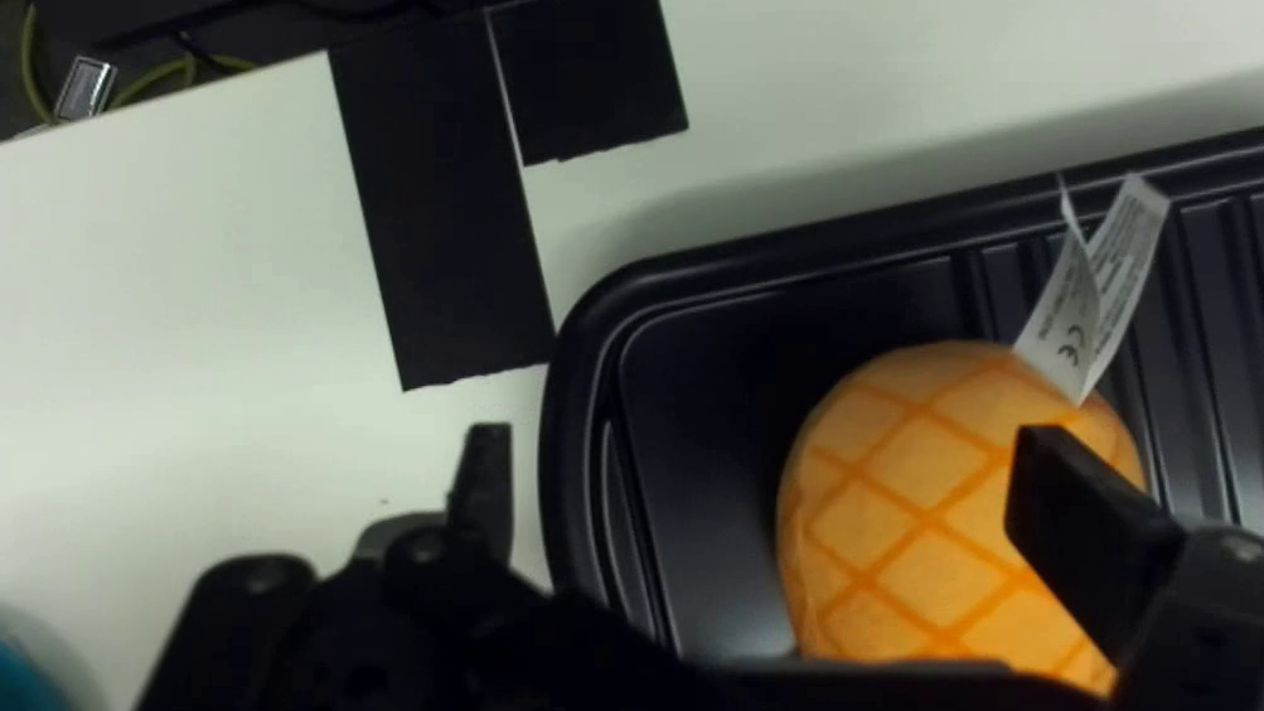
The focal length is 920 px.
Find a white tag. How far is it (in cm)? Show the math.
Pixel: (1070, 338)
Endpoints: (1052, 272), (1136, 299)
Span in pixels = √((1136 - 1052)² + (299 - 272)²) = 88 px
Actual span ≈ 1.8 cm
Depth = focal length · actual span / span in pixels = 920 · 1.8 / 88 = 18.8 cm
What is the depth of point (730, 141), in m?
0.270
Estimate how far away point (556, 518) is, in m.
0.254
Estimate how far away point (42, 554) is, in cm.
30.6
